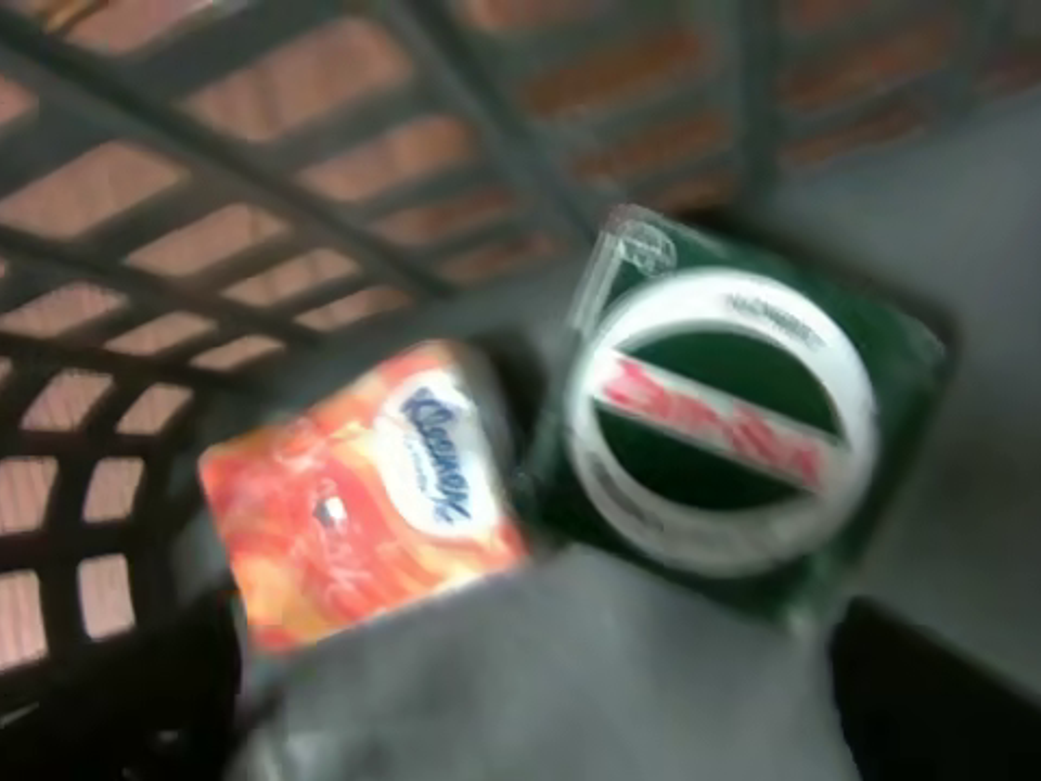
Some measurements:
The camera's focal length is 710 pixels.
The green packet at (744,393) is approximately 0.066 metres in width.
